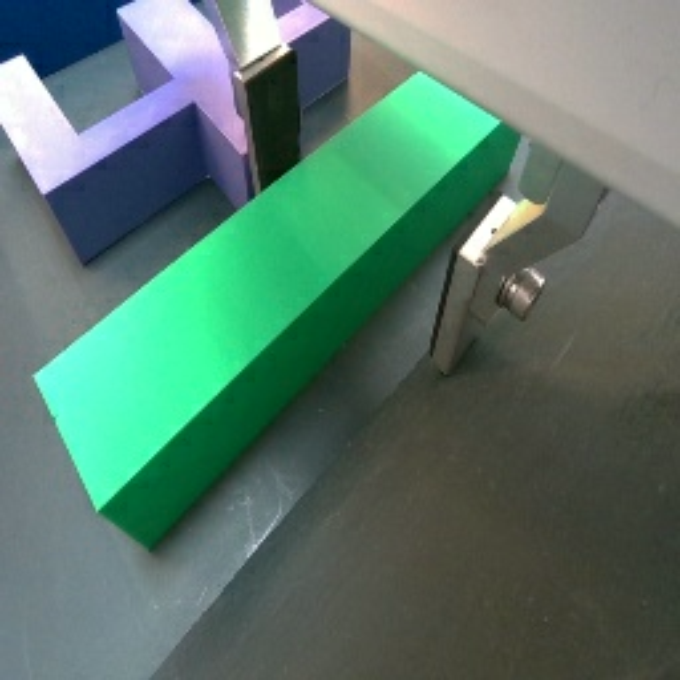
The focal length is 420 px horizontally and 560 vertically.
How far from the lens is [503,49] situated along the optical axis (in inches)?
2.40

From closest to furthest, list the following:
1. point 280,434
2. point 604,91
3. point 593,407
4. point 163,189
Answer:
point 604,91 → point 593,407 → point 280,434 → point 163,189

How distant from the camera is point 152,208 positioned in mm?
181

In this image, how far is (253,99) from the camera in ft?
0.504

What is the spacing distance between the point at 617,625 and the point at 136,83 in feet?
0.839

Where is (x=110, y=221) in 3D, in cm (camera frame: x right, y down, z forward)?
(-9.2, -3.6, 17.0)

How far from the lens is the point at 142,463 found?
104 millimetres

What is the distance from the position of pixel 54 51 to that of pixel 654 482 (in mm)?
282

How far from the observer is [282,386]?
0.138 metres

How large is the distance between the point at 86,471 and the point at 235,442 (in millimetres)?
43

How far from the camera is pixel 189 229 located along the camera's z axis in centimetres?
18.1

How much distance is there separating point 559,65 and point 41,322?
0.589ft

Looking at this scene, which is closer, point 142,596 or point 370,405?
point 142,596

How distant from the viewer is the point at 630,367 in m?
0.092

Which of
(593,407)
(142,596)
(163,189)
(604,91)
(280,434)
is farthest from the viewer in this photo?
(163,189)

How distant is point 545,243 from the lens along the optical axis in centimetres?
9.6

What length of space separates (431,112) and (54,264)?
0.528ft

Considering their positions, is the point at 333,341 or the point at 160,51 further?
the point at 160,51

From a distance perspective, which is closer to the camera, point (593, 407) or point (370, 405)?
point (593, 407)

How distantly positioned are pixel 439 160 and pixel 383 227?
3.4 centimetres

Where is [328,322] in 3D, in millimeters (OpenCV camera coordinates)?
(-1, -4, 139)

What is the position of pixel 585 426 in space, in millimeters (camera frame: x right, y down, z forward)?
(54, 14, 88)

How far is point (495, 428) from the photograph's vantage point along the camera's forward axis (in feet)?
0.336
